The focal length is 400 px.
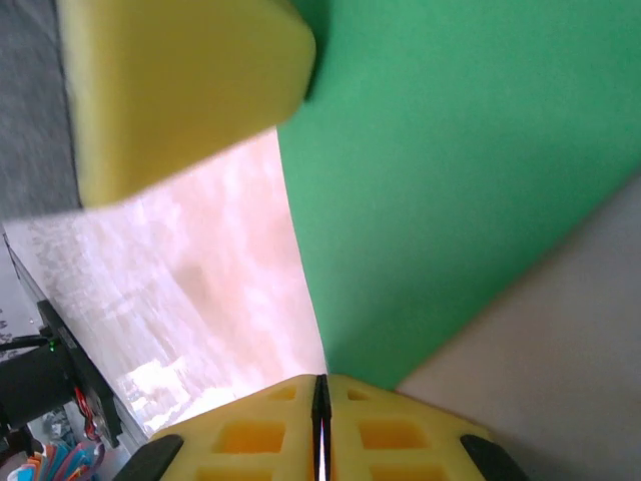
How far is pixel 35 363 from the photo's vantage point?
0.361 metres

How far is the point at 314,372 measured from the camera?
99 millimetres

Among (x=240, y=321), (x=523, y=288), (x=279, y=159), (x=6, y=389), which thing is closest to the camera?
(x=523, y=288)

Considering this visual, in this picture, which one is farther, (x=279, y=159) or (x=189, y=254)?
(x=189, y=254)

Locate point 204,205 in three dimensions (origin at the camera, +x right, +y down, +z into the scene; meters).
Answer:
(-0.033, -0.011, 0.113)

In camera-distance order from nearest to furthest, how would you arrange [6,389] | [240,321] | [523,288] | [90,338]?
[523,288]
[240,321]
[90,338]
[6,389]

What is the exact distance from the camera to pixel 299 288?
0.303 feet

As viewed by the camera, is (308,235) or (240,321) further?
(240,321)

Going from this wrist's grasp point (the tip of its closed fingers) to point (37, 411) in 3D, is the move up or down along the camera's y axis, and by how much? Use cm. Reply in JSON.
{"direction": "down", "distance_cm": 11.7}

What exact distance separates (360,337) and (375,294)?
0.039ft

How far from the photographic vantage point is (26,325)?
635mm

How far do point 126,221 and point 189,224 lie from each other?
0.193 feet

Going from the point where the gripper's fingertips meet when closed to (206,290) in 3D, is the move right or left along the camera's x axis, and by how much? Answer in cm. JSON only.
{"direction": "left", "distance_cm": 3.8}

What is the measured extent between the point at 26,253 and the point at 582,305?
1.810 ft

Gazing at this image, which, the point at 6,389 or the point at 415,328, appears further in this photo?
the point at 6,389

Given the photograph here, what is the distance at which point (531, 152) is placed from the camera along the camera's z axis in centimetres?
4.9

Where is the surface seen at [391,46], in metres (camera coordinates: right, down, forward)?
(0.010, -0.029, 0.057)

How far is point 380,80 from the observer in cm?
6.1

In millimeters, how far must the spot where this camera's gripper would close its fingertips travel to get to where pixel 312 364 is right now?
8

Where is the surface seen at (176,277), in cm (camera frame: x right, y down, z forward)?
(-5.3, 1.2, 14.4)

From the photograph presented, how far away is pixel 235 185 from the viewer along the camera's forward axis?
0.099 metres

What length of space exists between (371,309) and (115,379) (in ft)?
0.927

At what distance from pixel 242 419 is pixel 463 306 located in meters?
0.043

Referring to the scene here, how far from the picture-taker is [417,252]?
0.066m

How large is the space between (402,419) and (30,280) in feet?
1.919

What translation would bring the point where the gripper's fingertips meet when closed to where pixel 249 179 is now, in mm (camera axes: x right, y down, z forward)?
(-17, -51, 0)

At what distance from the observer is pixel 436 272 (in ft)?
0.211
